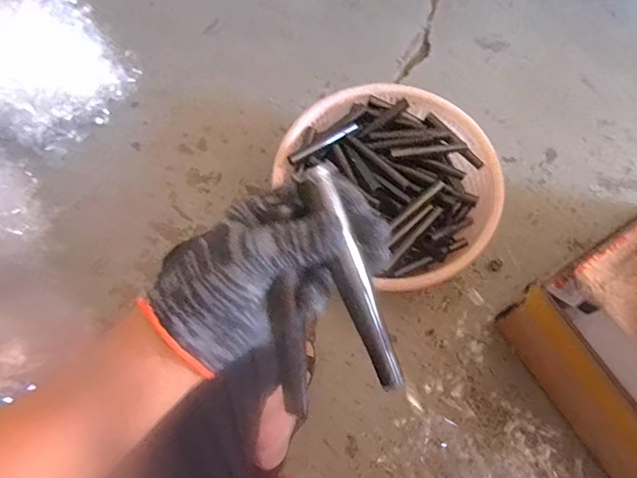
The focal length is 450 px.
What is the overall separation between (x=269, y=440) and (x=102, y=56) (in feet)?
2.596

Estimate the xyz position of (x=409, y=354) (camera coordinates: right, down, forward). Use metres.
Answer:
(0.172, 0.217, 0.824)

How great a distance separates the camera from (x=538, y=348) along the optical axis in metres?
0.770

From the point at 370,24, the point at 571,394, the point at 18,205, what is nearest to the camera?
the point at 571,394

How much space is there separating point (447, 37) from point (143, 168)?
75.8cm

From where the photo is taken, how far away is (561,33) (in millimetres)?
1103

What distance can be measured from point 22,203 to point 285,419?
0.580 m

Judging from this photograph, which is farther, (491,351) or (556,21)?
(556,21)

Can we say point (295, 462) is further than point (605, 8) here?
No

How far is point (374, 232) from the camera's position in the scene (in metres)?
0.279

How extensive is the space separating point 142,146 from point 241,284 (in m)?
0.841

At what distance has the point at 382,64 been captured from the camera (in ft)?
3.521

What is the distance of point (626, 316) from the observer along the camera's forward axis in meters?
0.539

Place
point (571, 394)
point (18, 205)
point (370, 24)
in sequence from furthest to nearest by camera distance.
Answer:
point (370, 24), point (18, 205), point (571, 394)

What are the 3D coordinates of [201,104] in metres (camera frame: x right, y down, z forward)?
(-0.252, -0.290, 1.045)

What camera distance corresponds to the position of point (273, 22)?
1111 mm

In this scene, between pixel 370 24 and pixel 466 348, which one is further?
pixel 370 24

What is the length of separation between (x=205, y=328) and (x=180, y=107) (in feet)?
2.880

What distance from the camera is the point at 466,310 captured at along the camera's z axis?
82.9 centimetres

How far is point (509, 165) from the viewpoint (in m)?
0.966

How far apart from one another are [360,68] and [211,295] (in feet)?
3.037

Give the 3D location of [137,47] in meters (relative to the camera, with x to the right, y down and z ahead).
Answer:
(-0.405, -0.428, 1.106)

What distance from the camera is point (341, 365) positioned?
2.616ft
